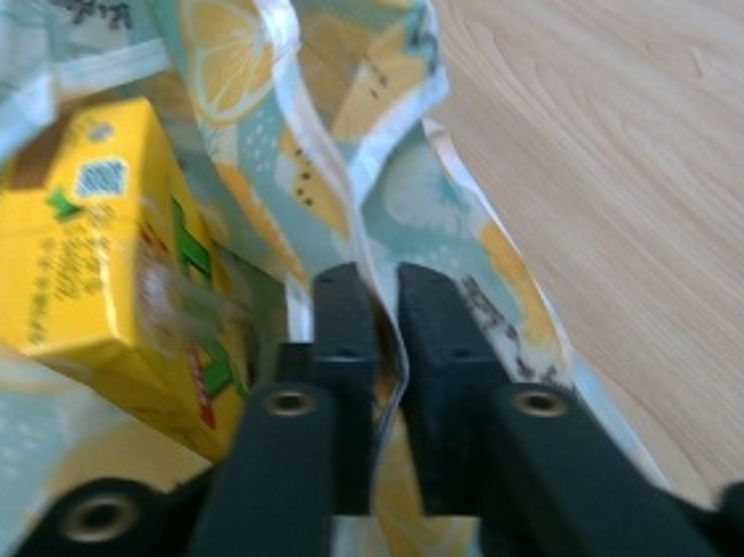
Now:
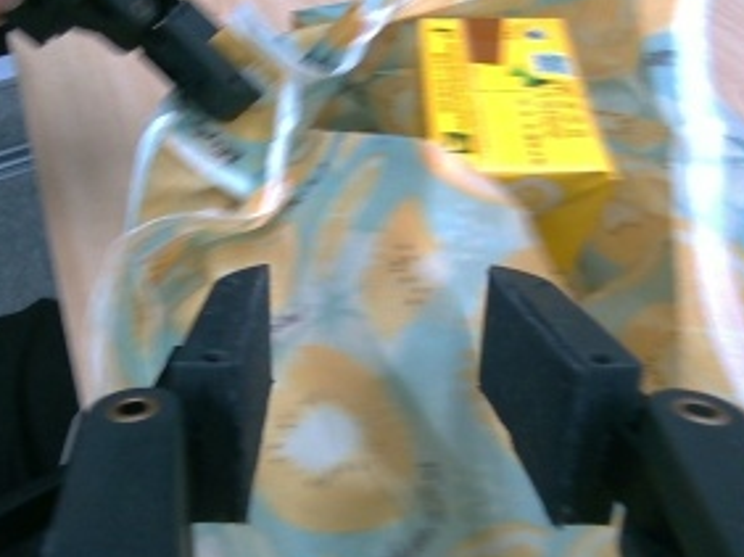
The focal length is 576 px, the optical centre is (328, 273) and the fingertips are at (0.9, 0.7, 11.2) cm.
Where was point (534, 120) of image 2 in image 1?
[48, 272]
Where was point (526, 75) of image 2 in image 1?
[63, 201]
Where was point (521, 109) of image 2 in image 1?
[40, 257]
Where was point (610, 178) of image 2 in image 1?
[127, 345]
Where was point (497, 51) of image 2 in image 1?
[49, 166]
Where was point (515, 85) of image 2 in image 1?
[46, 219]
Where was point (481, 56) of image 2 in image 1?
[27, 178]
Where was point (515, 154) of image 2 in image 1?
[16, 328]
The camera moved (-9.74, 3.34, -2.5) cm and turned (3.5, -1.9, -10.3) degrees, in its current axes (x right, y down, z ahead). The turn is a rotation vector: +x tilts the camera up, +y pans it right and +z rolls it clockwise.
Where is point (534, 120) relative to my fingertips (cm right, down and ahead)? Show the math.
Match in image 1: (48, 272)
Lens distortion: small
Corrected for the turn = (48, 272) rotated by (-3.5, 1.9, 10.3) degrees = (73, 259)
Disparity in x = 73 - 534 = -461 px
Pixels from centre = 73 - 328 = -255 px
Depth = (focal length · move right - pixels from centre · move ahead) / disparity = (576 · (-9.74) - (-255) · (-2.5)) / (-461) = (-5610.24 - 637.5) / (-461) = -6247.74 / (-461) = 13.6 cm
Right of the camera = (x - centre x) · depth / focal length = (534 - 328) · 13.6 / 576 = 4.9 cm
Down from the camera = (y - centre y) · depth / focal length = (120 - 273) · 13.6 / 576 = -3.6 cm
From the fingertips = (right, down, depth) - fingertips = (4.9, -3.6, 13.6) - (0.9, 0.7, 11.2) = (4.0, -4.3, 2.4) cm
Would the fingertips close on that exact spot? no
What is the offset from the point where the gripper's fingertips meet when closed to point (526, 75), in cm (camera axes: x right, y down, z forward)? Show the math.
Match in image 1: (63, 201)
Lens distortion: small
Corrected for the turn = (63, 201) rotated by (-3.5, 1.9, 10.3) degrees = (101, 194)
Disparity in x = 101 - 526 = -425 px
Pixels from centre = 101 - 328 = -227 px
Depth = (focal length · move right - pixels from centre · move ahead) / disparity = (576 · (-9.74) - (-227) · (-2.5)) / (-425) = (-5610.24 - 567.5) / (-425) = -6177.74 / (-425) = 14.5 cm
Right of the camera = (x - centre x) · depth / focal length = (526 - 328) · 14.5 / 576 = 5.0 cm
Down from the camera = (y - centre y) · depth / focal length = (75 - 273) · 14.5 / 576 = -5.0 cm
From the fingertips = (right, down, depth) - fingertips = (5.0, -5.0, 14.5) - (0.9, 0.7, 11.2) = (4.1, -5.7, 3.3) cm
Would the fingertips close on that exact spot? no
